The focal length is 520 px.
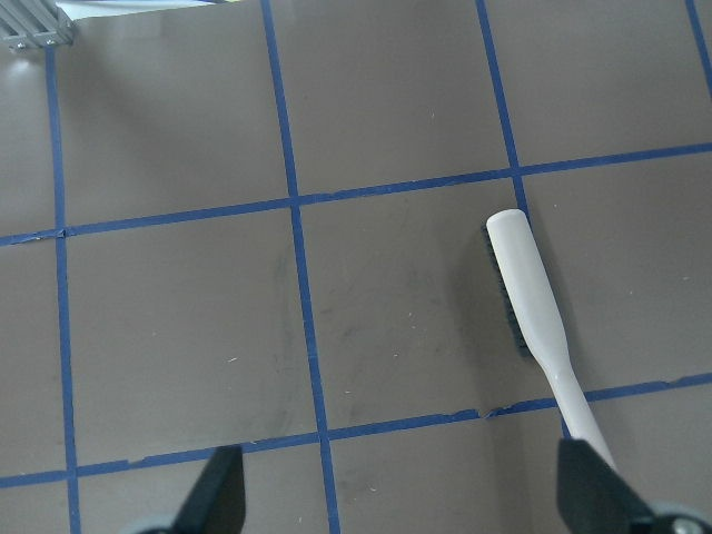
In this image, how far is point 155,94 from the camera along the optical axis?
1.811 feet

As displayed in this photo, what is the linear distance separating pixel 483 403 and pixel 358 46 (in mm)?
399

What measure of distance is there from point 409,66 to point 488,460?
416 mm

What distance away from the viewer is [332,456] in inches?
19.65

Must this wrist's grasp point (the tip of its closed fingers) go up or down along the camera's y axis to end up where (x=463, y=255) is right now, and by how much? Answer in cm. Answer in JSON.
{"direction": "up", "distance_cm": 7.2}

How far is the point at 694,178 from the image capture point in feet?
1.786

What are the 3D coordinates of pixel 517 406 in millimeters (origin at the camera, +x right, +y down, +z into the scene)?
(158, 136, 508)

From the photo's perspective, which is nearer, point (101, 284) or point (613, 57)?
point (101, 284)

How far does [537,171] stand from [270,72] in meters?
0.304

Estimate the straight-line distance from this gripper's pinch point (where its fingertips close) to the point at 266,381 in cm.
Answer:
36.7

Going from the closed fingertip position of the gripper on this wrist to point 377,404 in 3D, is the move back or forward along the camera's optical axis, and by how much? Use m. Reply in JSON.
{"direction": "forward", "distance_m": 0.346}

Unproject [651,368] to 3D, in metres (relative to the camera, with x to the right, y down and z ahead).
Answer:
(0.293, 0.100, 0.514)

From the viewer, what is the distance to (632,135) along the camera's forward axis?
0.551m

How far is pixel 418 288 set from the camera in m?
0.524

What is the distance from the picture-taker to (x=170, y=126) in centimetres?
54.7

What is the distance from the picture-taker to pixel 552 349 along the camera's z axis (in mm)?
463

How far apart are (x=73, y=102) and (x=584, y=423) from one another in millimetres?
594

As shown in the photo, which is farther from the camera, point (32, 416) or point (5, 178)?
point (5, 178)

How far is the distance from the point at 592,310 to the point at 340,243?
0.866 ft

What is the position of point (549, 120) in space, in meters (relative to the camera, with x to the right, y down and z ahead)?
(0.205, -0.159, 0.552)

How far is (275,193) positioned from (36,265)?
25.3cm

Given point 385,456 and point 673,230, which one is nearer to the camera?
point 385,456

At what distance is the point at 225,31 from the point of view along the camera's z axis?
1.850ft

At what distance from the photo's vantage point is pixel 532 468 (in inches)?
19.65

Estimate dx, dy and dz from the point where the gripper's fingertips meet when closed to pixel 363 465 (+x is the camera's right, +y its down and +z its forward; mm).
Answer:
(-7, 132, 338)
